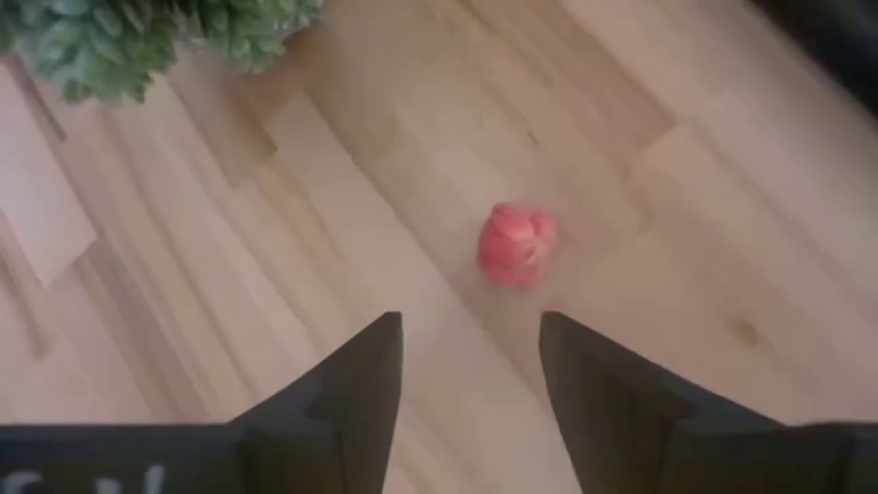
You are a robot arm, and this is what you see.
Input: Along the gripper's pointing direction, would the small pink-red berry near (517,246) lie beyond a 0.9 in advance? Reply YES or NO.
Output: YES
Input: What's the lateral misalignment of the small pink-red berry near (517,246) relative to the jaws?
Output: 0.6 in right
